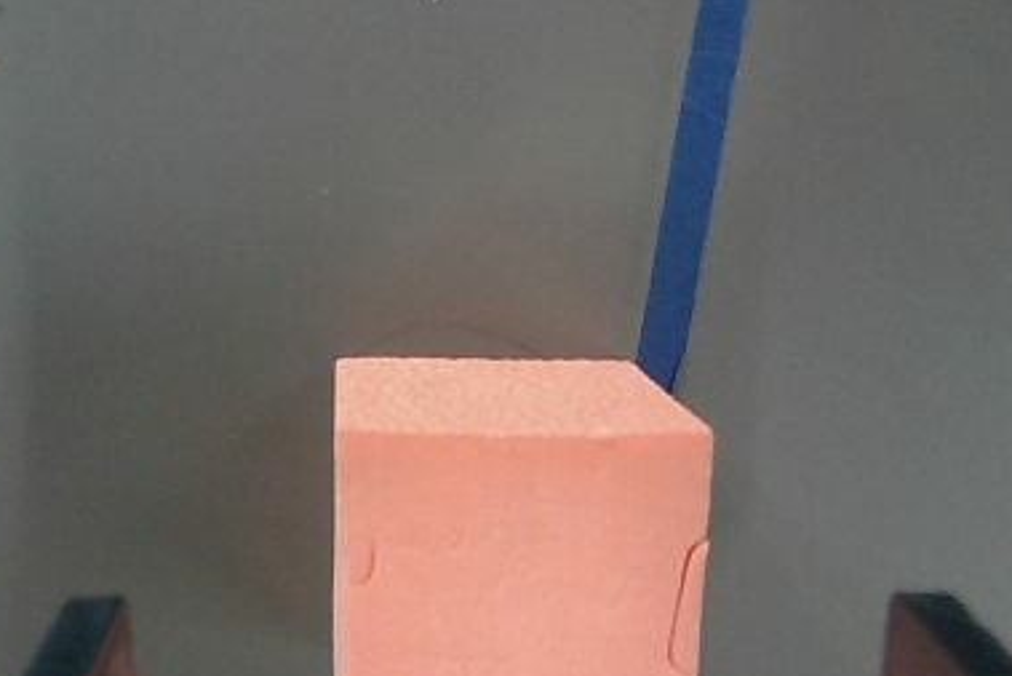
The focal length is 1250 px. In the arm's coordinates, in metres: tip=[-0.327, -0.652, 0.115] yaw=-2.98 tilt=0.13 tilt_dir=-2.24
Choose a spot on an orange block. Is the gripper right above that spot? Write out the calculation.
Orange block: at (519, 530)
Where the gripper would land: (470, 546)
Offset right in the image: about 0.008 m
Offset up in the image: about 0.003 m
Image right, in the arm's axes = (cos(yaw), sin(yaw)) = (cos(-2.98), sin(-2.98)) = (-0.987, -0.161)
Image up, in the arm's axes = (-sin(yaw), cos(yaw)) = (0.161, -0.987)
Move = offset right * image right + offset up * image up = 0.008 * (-0.987, -0.161) + 0.003 * (0.161, -0.987) = (-0.007, -0.004) m
Goal = tip + move = (-0.327, -0.652) + (-0.007, -0.004) = (-0.334, -0.656) m
Distance to move = sqrt((-0.007)^2 + (-0.004)^2) = 0.008 m
Lined up (within 0.02 m)? 0.008 < 0.02, so yes
